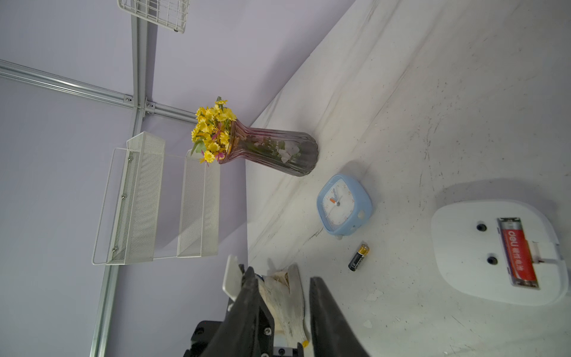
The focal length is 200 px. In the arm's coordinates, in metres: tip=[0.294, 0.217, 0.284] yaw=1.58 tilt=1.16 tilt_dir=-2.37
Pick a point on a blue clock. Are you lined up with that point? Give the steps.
Blue clock: pixel (343, 201)
Spot straight below the gripper: (465, 257)
Error right in the image ≈ -0.156 m
Error up in the image ≈ 0.072 m
Image right, in the arm's axes = (cos(yaw), sin(yaw)) = (cos(1.58), sin(1.58)) = (-0.009, 1.000)
Image up, in the arm's axes = (-sin(yaw), cos(yaw)) = (-1.000, -0.009)
Move = error right * image right + error up * image up = -0.156 * (-0.009, 1.000) + 0.072 * (-1.000, -0.009) = (-0.071, -0.157) m
Goal = tip + move = (0.294, 0.217) + (-0.071, -0.157) = (0.223, 0.060) m
Distance to move = sqrt((-0.071)^2 + (-0.157)^2) = 0.172 m
Lined up (within 0.02 m)? 0.172 >= 0.02, so no
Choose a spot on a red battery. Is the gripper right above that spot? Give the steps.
Red battery: pixel (518, 254)
Spot straight below the gripper: (465, 257)
Error right in the image ≈ 0.039 m
Error up in the image ≈ 0.006 m
Image right, in the arm's axes = (cos(yaw), sin(yaw)) = (cos(1.58), sin(1.58)) = (-0.009, 1.000)
Image up, in the arm's axes = (-sin(yaw), cos(yaw)) = (-1.000, -0.009)
Move = error right * image right + error up * image up = 0.039 * (-0.009, 1.000) + 0.006 * (-1.000, -0.009) = (-0.006, 0.039) m
Goal = tip + move = (0.294, 0.217) + (-0.006, 0.039) = (0.288, 0.256) m
Distance to move = sqrt((-0.006)^2 + 0.039^2) = 0.039 m
Lined up (within 0.02 m)? 0.039 >= 0.02, so no
